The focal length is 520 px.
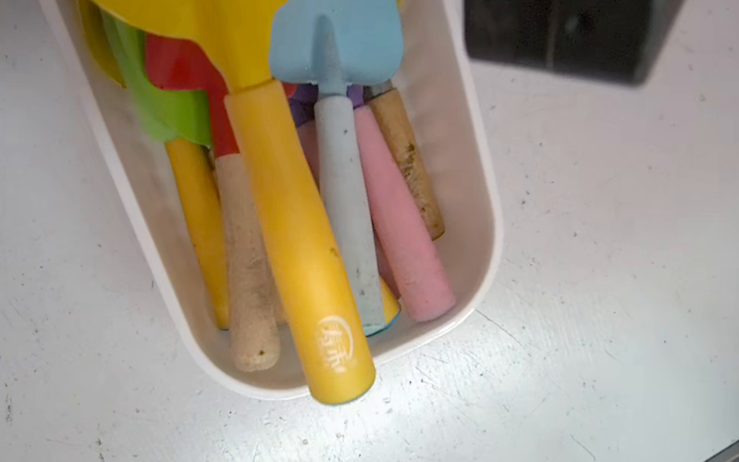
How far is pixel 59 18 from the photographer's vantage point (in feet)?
0.70

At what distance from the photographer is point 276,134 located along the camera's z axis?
0.521 feet

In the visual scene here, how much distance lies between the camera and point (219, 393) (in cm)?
28.8

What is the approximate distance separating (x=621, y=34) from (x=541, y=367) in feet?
1.01

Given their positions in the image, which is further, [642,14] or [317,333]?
[317,333]

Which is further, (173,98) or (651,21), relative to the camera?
(173,98)

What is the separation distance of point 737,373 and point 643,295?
0.11m

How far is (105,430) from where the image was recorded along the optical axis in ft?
0.89

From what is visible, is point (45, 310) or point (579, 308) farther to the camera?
point (579, 308)

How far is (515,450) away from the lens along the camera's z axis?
1.139 ft

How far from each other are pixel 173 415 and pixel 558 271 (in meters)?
0.26

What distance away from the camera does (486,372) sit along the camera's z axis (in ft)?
1.11

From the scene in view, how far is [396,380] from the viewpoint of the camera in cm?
32.0

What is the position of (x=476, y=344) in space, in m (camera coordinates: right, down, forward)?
(0.070, 0.072, 0.334)

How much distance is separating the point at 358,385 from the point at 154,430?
6.77 inches

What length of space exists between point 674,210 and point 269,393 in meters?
0.31

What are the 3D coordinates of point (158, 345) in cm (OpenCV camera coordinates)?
(-11.8, 6.1, 27.8)

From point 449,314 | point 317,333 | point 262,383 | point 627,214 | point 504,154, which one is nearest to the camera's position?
point 317,333

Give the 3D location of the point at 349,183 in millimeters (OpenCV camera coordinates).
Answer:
(-9, -18, 238)

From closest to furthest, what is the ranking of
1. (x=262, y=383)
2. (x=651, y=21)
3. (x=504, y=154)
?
(x=651, y=21) → (x=262, y=383) → (x=504, y=154)

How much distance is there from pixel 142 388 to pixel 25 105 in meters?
0.15

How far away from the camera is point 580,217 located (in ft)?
1.16

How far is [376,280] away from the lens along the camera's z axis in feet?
0.77
